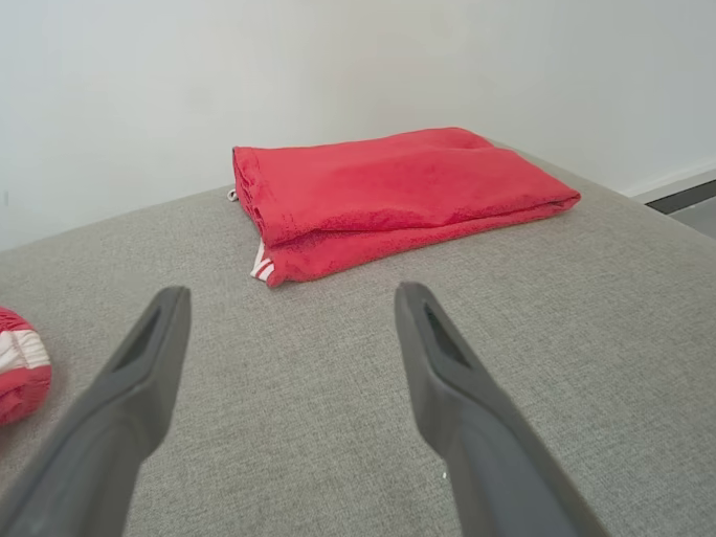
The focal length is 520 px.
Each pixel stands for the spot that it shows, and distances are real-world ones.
measured distance the point at [603, 497] to the point at [268, 43] - 56 cm
range to the point at [609, 197] - 38 cm
the point at [603, 497] distance from lens - 19 cm
Euclidean distance the point at [269, 12] to the point at [609, 197] - 42 cm
